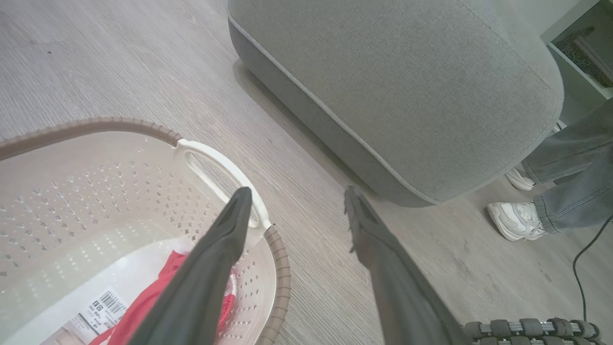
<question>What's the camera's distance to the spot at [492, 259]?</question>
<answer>0.59 meters.</answer>
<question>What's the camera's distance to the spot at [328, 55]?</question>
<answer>0.37 meters.</answer>
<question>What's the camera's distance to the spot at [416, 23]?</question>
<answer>0.30 meters.</answer>
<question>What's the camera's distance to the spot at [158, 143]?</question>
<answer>0.22 meters.</answer>
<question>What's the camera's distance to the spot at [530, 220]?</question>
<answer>0.66 meters.</answer>
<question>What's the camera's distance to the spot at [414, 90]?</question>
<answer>0.33 meters.</answer>
